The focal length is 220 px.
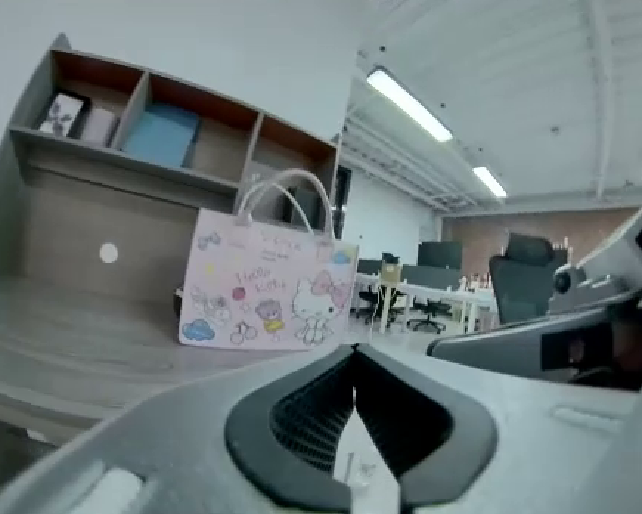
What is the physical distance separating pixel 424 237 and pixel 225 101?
495.8 cm

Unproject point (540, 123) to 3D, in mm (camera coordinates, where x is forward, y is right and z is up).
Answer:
(1596, 2575, 1584)

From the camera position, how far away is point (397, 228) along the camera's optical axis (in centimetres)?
438.4

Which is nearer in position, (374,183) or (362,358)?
(362,358)

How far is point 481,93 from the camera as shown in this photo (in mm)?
1607

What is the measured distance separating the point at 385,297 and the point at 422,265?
26.32 inches

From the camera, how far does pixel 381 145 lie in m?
2.949

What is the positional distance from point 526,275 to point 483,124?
233.9 centimetres

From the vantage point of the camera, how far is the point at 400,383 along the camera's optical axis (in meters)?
0.072

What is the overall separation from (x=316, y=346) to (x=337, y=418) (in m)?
0.420

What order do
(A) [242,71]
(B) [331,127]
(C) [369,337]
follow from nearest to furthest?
(A) [242,71]
(B) [331,127]
(C) [369,337]

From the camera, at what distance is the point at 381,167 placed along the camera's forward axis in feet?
12.572

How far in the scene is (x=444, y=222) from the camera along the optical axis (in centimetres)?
471.5

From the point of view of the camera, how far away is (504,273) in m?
0.900

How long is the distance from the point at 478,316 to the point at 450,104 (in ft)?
8.044

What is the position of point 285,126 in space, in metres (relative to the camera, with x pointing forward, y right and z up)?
(0.571, -0.109, 0.363)

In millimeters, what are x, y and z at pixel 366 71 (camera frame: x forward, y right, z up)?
(1725, 386, 1807)

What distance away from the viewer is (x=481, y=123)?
204.2 cm

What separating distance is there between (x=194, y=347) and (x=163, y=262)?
0.925 ft

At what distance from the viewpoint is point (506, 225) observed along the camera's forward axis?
11.973 ft

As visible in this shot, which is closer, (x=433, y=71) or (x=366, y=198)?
(x=433, y=71)

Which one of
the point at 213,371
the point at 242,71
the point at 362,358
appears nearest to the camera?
the point at 362,358

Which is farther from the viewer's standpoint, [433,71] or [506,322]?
[433,71]
